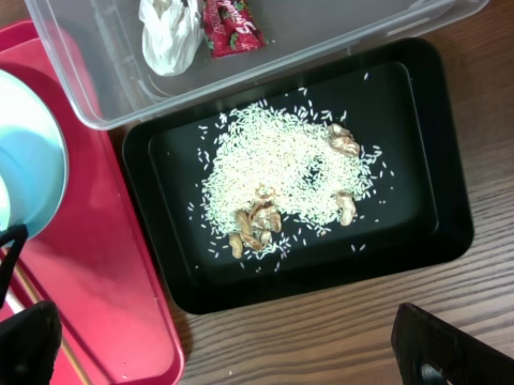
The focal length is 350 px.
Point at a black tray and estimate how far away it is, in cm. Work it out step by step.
Location: (394, 102)
Endpoints: (139, 214), (457, 143)
Size in the image = √((457 − 139)² + (214 − 143)²) = 326 px
Physical size ≈ 27.6 cm
Depth = focal length × physical size / size in the image = 350 × 27.6 / 326 = 29.6 cm
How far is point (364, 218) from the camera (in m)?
0.328
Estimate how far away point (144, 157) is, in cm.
33.6
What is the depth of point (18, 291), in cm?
38.9
